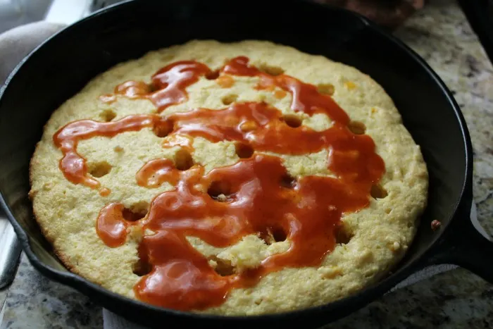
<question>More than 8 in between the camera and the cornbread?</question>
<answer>yes</answer>
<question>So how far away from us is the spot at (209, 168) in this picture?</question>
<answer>18.5 in</answer>
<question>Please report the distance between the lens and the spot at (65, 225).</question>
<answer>17.5 in</answer>
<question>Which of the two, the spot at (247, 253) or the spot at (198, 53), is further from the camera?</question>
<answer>the spot at (198, 53)</answer>
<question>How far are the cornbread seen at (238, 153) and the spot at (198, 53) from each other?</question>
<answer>3.9 in</answer>
